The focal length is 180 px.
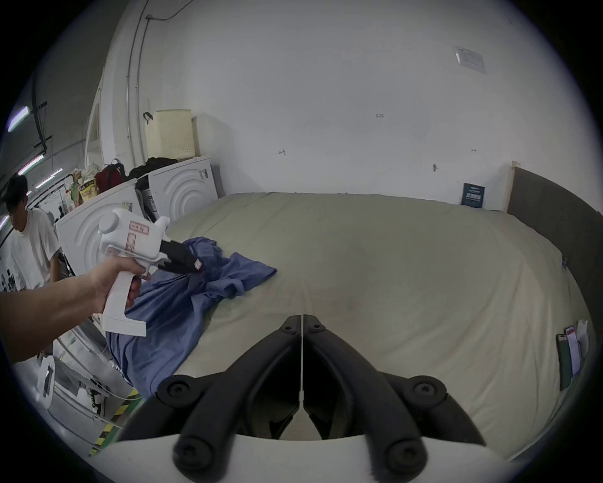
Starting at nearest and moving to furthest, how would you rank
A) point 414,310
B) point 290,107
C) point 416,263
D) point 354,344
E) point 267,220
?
1. point 354,344
2. point 414,310
3. point 416,263
4. point 267,220
5. point 290,107

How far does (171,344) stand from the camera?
250 mm

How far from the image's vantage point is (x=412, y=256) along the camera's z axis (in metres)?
0.412

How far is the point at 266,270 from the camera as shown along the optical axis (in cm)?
41.5

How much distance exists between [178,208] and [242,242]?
0.820 m

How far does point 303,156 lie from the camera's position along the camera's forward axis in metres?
1.082

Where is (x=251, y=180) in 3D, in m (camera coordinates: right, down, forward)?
(-0.398, -0.480, 1.317)

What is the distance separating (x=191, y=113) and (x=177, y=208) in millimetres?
1012

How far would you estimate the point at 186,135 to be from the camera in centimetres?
113.7

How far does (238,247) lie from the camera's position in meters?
0.542

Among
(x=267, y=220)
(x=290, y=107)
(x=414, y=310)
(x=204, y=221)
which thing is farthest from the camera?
(x=290, y=107)

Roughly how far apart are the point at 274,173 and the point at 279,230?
0.761 m

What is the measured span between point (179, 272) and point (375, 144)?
3.573ft

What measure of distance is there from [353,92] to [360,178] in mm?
540

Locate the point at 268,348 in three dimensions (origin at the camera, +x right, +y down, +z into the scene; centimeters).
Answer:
(-1.5, 4.9, 7.2)

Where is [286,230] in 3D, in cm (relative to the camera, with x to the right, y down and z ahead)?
(-5.3, -4.0, 61.9)

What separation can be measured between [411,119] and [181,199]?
5.027ft

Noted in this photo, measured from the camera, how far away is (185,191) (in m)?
1.051

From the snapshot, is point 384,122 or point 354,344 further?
point 384,122

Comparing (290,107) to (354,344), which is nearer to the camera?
(354,344)

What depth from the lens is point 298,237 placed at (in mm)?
563

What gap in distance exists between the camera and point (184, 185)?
103.7cm

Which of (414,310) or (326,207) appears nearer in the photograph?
(414,310)
